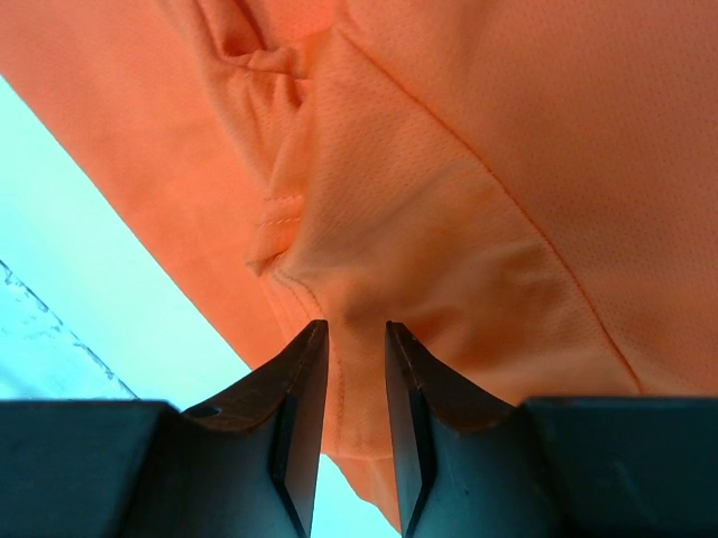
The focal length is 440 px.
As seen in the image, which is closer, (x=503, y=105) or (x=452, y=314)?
(x=503, y=105)

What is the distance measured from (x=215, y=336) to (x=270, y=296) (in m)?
0.079

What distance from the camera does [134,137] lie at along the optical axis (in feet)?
0.511

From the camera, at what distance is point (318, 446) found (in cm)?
11.9

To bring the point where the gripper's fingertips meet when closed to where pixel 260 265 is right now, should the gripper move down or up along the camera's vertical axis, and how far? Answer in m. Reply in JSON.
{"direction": "up", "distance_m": 0.021}

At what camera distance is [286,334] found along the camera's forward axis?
6.98 inches

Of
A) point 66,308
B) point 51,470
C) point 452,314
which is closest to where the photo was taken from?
point 51,470

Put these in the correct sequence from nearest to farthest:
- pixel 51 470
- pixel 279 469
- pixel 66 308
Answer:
pixel 51 470
pixel 279 469
pixel 66 308

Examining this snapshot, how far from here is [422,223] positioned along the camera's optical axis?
12.1 cm

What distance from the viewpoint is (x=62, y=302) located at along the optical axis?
0.889ft

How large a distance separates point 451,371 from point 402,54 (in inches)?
2.74

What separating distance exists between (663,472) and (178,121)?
0.503 feet

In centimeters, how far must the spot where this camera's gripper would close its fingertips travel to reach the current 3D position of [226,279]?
6.6

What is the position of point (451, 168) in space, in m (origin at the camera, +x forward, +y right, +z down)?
(0.107, 0.023, -0.024)

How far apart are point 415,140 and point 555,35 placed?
36mm

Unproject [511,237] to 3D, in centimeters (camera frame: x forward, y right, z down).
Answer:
(11.6, 4.1, -0.8)

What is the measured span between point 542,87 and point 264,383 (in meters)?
0.088

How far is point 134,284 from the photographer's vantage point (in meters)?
0.227

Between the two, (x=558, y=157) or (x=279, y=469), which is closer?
(x=279, y=469)

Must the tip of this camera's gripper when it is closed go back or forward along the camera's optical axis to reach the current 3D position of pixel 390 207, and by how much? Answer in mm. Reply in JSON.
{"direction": "back", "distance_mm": 37}

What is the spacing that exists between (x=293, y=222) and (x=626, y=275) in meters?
0.092

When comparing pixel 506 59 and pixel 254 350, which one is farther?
pixel 254 350

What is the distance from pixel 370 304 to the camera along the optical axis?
150mm

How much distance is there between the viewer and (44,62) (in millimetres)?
149

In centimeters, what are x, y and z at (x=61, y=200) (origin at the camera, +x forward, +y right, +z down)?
(20.6, -13.8, -3.2)

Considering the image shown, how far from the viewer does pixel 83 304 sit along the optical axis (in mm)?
263

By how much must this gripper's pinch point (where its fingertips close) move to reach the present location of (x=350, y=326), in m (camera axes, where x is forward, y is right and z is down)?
(0.008, -0.002, 0.000)
